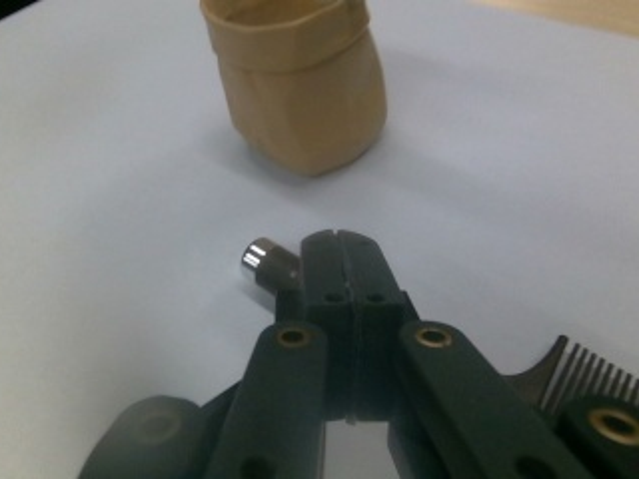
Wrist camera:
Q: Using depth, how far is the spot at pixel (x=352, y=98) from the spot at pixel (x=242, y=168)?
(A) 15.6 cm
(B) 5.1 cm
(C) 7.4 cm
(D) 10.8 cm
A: C
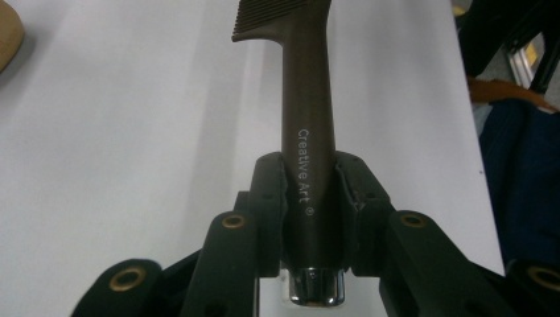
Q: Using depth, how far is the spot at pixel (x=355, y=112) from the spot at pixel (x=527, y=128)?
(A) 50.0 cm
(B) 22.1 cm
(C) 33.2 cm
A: B
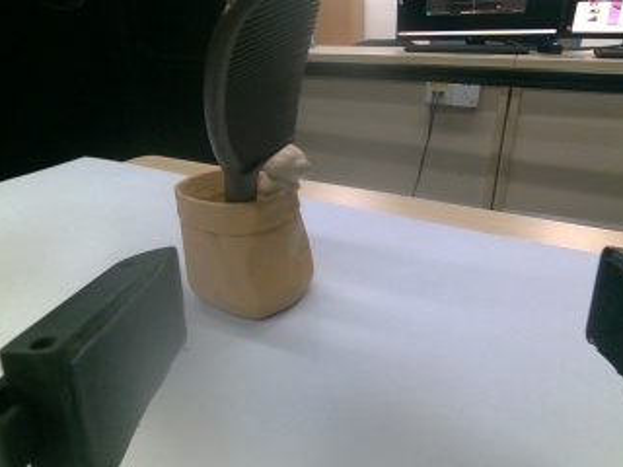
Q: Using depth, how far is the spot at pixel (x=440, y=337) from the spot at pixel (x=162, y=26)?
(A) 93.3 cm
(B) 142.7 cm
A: B
